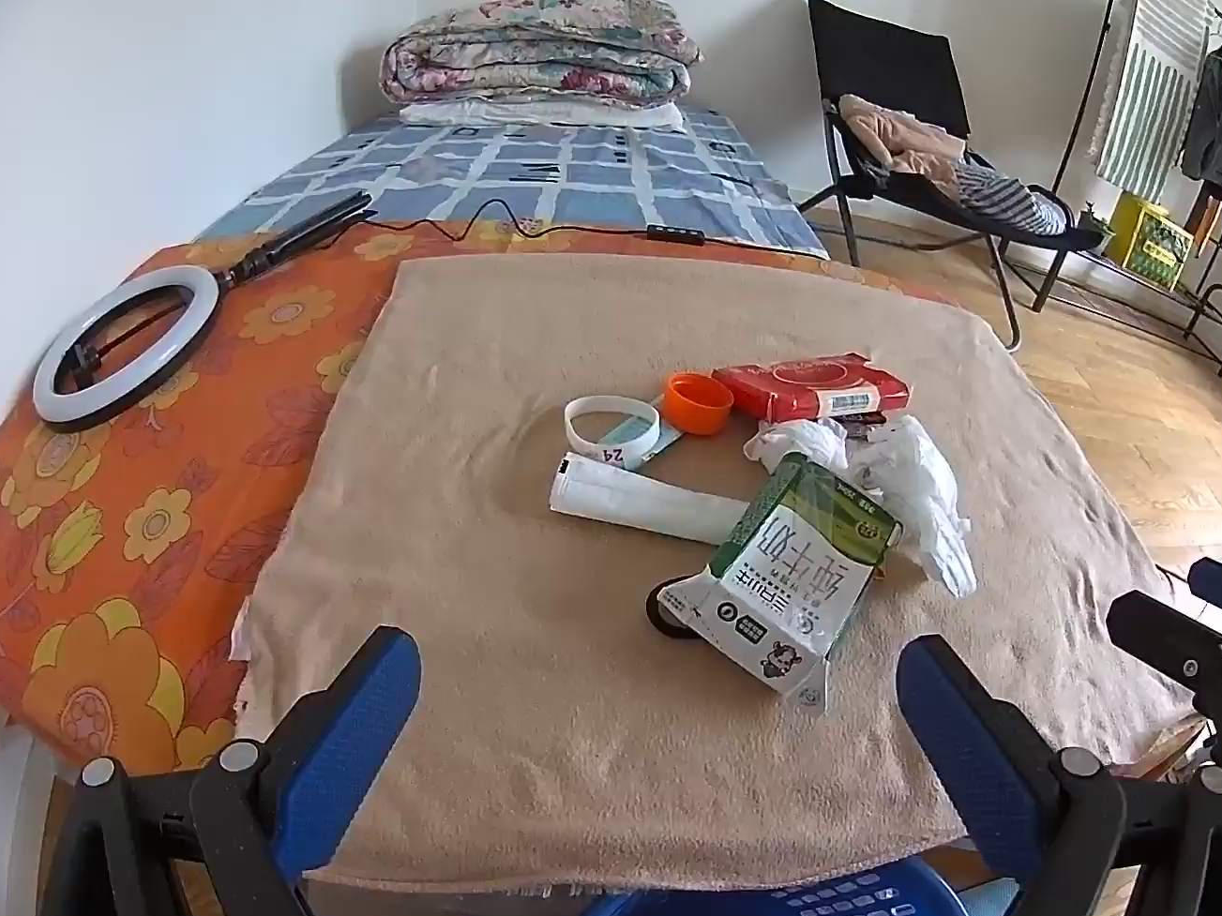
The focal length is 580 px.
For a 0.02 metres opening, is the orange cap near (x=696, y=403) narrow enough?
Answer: No
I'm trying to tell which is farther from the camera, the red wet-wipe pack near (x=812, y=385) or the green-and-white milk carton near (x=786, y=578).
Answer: The red wet-wipe pack
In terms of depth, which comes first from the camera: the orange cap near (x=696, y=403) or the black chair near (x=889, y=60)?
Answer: The orange cap
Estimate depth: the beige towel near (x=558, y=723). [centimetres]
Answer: Approximately 24.6 centimetres
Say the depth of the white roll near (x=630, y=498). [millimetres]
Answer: Approximately 326 millimetres
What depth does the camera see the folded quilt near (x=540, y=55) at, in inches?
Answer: Approximately 41.0 inches
